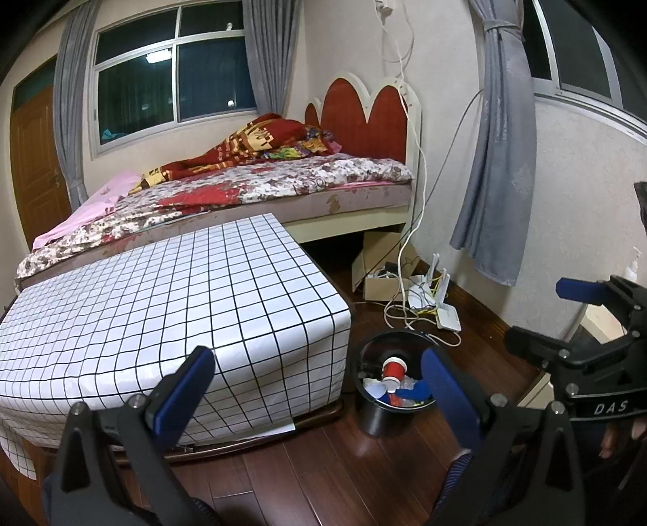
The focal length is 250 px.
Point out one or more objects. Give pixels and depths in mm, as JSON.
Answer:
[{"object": "black trash bin", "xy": [378, 416], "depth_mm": 536}]

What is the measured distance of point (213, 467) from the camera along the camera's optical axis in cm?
47.9

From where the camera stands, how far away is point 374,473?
47.8 cm

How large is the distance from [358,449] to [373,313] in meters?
0.581

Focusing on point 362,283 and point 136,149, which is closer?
point 362,283

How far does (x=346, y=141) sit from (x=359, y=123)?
18.9 cm

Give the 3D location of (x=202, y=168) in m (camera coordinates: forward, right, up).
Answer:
(1.445, -0.770, 0.729)

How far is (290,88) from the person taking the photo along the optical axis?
71.51 inches

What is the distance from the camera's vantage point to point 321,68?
152.7 centimetres

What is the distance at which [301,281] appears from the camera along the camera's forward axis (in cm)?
45.2

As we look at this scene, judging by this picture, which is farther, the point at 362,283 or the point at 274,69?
the point at 274,69

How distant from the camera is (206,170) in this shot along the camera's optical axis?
136.1cm

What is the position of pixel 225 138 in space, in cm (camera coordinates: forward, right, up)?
(187.1, -81.2, 122.1)

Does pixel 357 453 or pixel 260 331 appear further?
pixel 357 453

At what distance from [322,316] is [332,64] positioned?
1969 millimetres

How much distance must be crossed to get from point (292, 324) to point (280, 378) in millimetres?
114

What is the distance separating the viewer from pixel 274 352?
34.7 centimetres

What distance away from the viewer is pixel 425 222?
113.4 cm
